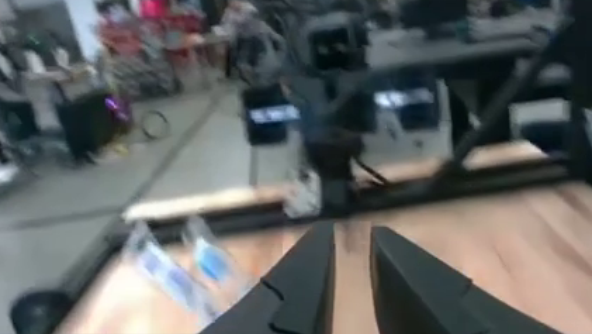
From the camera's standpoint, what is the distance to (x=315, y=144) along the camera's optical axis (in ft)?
1.482

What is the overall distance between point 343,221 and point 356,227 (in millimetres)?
23

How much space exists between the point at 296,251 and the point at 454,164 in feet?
2.196

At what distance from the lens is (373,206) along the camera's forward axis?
725mm

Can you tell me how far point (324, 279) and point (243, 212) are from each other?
714 millimetres

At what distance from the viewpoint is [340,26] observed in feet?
1.427

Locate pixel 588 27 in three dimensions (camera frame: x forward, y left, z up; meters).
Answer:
(0.571, -0.379, 0.180)

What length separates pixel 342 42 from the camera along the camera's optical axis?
438 millimetres

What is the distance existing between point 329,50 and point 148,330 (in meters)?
0.412

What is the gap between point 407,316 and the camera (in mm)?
76

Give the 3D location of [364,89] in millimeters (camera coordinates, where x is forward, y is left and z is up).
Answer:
(446, -68, 76)

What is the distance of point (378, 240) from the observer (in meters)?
0.096

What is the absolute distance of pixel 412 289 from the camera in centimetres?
7.3

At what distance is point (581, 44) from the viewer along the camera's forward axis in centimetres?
58.2

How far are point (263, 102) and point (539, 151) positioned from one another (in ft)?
1.740

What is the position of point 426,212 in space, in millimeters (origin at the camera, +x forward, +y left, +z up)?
(724, -210, -72)

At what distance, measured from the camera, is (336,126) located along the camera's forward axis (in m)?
0.449
